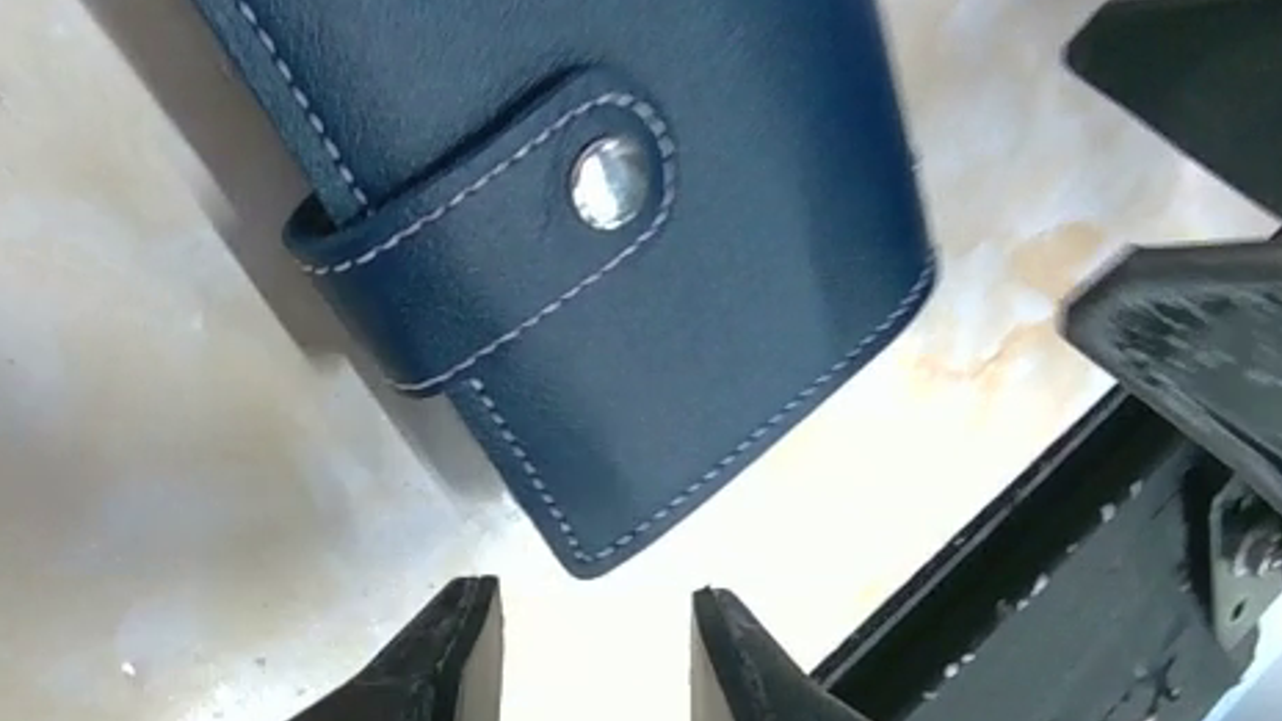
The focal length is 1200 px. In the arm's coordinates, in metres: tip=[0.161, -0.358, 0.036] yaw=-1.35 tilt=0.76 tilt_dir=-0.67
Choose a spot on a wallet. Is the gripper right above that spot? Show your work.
Wallet: at (537, 1)
Spot straight below the gripper: (486, 548)
Error right in the picture ≈ -0.004 m
Error up in the picture ≈ 0.072 m
Picture right, in the arm's axes = (cos(yaw), sin(yaw)) = (cos(-1.35), sin(-1.35)) = (0.219, -0.976)
Picture up, in the arm's axes = (-sin(yaw), cos(yaw)) = (0.976, 0.219)
Move = error right · picture right + error up · picture up = -0.004 · (0.219, -0.976) + 0.072 · (0.976, 0.219) = (0.069, 0.020) m
Target = tip + move = (0.161, -0.358) + (0.069, 0.020) = (0.230, -0.338) m
Length of the move = √(0.069² + 0.020²) = 0.072 m
Lined up (within 0.02 m)? 0.072 ≥ 0.02, so no
